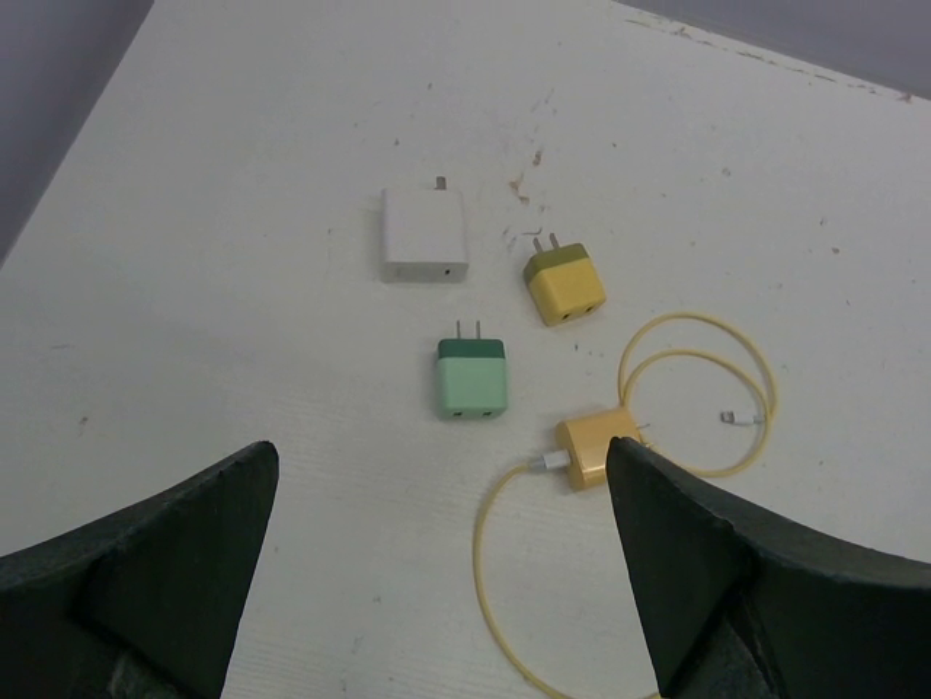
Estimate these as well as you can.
(1) The green charger seen at (470, 364) is the goal: which vertical direction on screen gets the white charger seen at (425, 248) there?
Solution: Down.
(2) If the goal is alignment with the white charger seen at (425, 248), is the correct sideways move for the gripper right or left?
Solution: Left.
